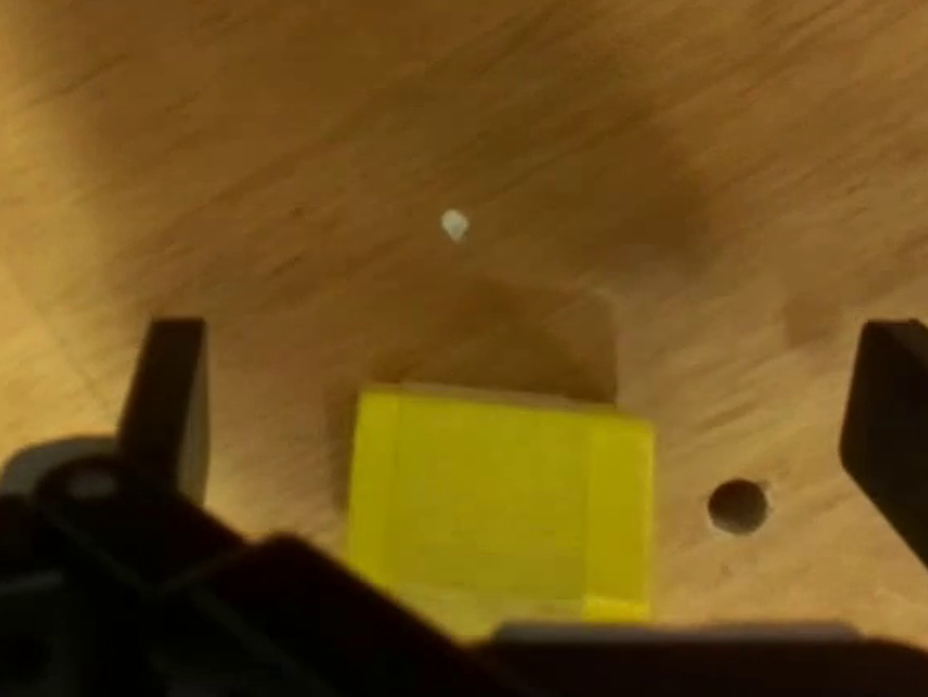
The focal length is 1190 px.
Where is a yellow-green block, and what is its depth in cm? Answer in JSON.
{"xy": [497, 479], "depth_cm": 15.8}
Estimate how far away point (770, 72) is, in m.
0.172
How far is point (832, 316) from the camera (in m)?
0.180
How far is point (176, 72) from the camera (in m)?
0.181
